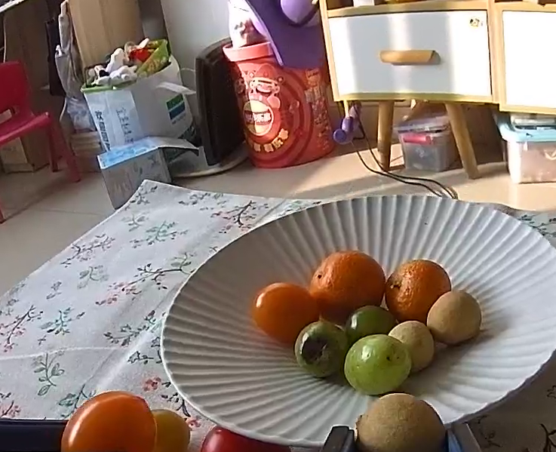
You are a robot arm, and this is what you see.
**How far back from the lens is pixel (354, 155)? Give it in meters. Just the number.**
1.5

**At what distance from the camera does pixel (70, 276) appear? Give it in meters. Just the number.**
0.5

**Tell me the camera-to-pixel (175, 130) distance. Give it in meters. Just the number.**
1.7

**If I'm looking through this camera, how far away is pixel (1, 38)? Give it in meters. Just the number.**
2.1

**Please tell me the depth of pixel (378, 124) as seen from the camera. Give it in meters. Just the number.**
1.3

